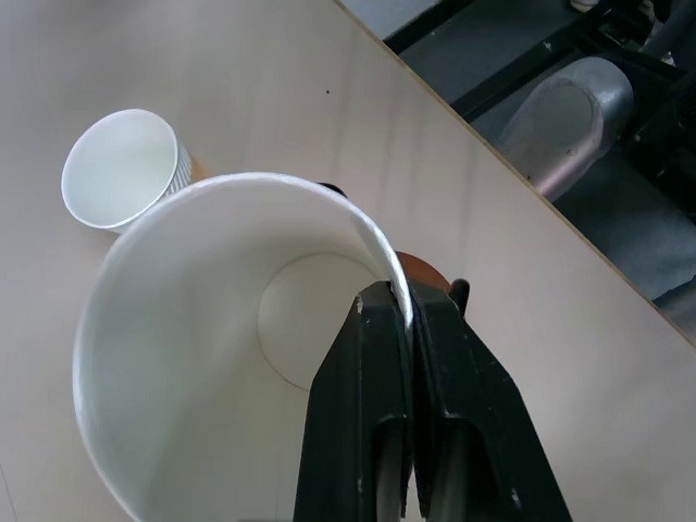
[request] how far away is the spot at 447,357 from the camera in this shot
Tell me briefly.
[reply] Relative to the camera, the spot at 447,357 sits at a depth of 2.6 inches.
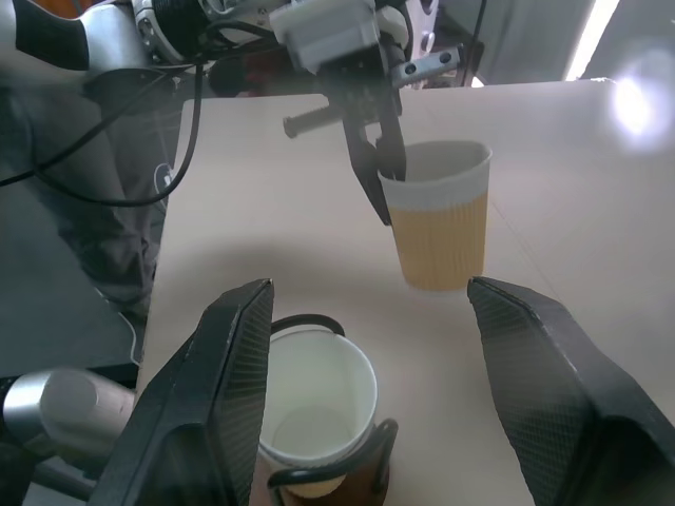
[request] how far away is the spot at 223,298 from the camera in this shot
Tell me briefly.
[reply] Relative to the camera, the spot at 223,298 sits at a depth of 3.4 inches.
